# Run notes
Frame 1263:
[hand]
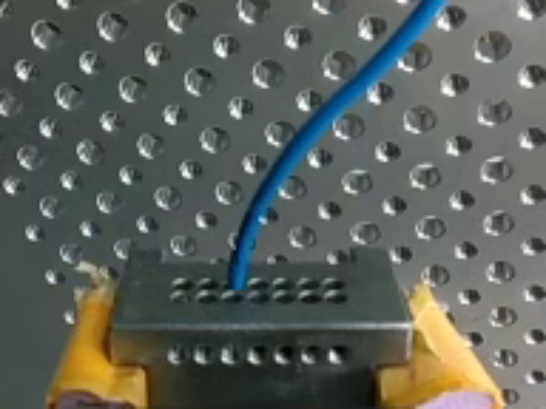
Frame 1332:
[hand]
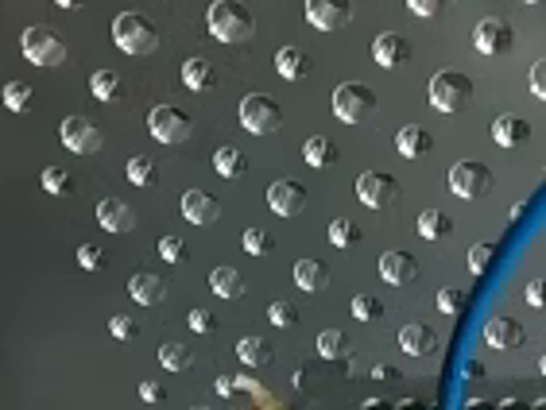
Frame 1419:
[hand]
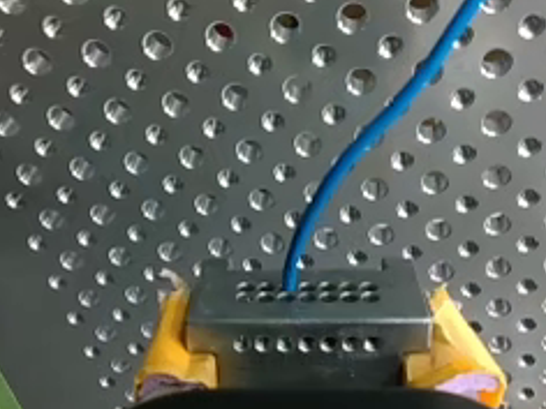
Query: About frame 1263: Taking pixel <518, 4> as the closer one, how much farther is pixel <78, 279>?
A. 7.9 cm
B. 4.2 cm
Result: A
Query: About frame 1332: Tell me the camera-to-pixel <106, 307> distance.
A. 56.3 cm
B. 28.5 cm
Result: B
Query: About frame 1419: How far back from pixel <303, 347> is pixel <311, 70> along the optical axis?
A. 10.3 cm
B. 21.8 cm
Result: A
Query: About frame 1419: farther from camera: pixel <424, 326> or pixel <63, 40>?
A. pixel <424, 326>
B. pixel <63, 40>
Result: B
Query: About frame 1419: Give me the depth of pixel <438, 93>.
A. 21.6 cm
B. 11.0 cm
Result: A
